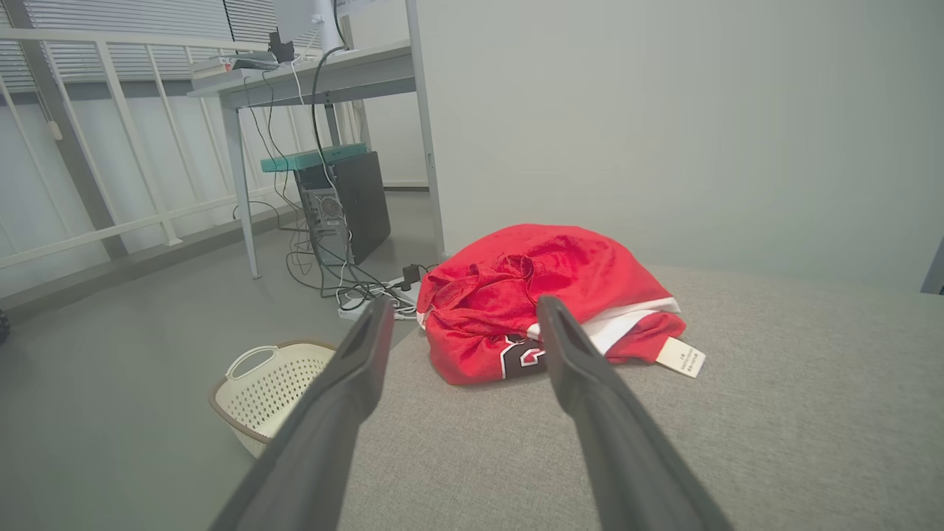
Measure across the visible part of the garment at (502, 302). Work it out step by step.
Actual size ≈ 25.5 cm
Endpoints: (417, 313), (660, 284)
Apparent size = √((660 − 417)² + (313 − 284)²) = 245 px
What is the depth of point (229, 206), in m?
2.404
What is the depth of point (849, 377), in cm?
26.2
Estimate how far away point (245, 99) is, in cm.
125.5
